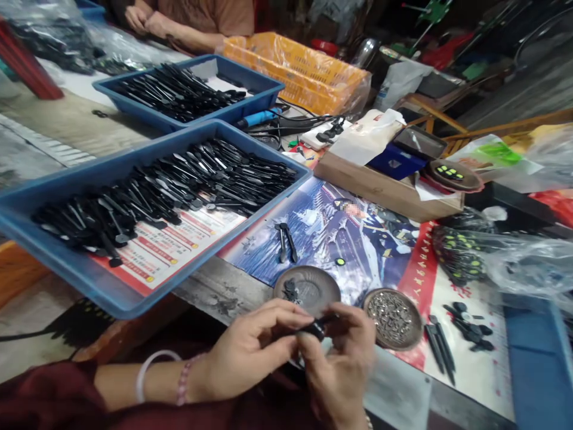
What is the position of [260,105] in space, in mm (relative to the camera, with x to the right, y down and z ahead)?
(-81, -444, 573)

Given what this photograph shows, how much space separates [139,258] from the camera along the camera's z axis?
0.929 feet

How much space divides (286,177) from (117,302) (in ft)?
1.257

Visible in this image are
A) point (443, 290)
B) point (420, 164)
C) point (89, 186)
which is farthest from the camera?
point (443, 290)

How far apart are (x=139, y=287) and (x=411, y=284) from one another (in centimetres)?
50.4

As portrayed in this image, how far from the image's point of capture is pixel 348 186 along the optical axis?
51.2 centimetres

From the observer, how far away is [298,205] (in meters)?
0.443

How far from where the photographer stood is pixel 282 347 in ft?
0.602

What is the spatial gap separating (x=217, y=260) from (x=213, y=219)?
0.104 metres

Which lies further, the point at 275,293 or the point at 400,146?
the point at 400,146

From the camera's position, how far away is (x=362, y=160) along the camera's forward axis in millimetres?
423

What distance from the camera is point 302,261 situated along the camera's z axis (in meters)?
0.369

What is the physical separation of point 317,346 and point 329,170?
44.4 centimetres

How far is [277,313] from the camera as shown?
19.6 centimetres

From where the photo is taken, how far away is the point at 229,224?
0.364 metres

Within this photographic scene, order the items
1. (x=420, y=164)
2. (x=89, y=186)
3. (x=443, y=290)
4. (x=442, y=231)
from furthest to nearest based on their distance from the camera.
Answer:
(x=442, y=231)
(x=443, y=290)
(x=420, y=164)
(x=89, y=186)

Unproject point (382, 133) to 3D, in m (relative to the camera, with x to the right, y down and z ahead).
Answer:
(0.175, -0.201, 0.370)

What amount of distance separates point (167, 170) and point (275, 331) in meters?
0.401

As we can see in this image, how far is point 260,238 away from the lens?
1.211ft

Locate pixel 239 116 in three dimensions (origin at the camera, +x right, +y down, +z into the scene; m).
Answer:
(-0.135, -0.364, 0.517)

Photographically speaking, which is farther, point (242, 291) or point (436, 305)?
point (436, 305)

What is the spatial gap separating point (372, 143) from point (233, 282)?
42.1cm

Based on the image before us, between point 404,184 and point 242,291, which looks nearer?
point 242,291
